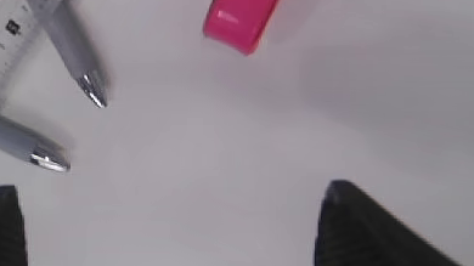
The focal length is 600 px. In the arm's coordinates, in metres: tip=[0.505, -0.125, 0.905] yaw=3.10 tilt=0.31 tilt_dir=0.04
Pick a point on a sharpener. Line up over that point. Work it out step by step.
Sharpener: at (246, 5)
Going straight down, the gripper lands at: (239, 48)
Error right in the picture ≈ 0.001 m
Error up in the picture ≈ 0.016 m
Picture right, in the arm's axes = (cos(yaw), sin(yaw)) = (cos(3.10), sin(3.10)) = (-0.999, 0.042)
Picture up, in the arm's axes = (-sin(yaw), cos(yaw)) = (-0.042, -0.999)
Move = error right * picture right + error up * picture up = 0.001 * (-0.999, 0.042) + 0.016 * (-0.042, -0.999) = (-0.002, -0.016) m
Target = tip + move = (0.505, -0.125) + (-0.002, -0.016) = (0.503, -0.141) m
Length of the move = sqrt((-0.002)^2 + (-0.016)^2) = 0.016 m
Lined up before the move (within 0.02 m)? 0.016 < 0.02, so yes
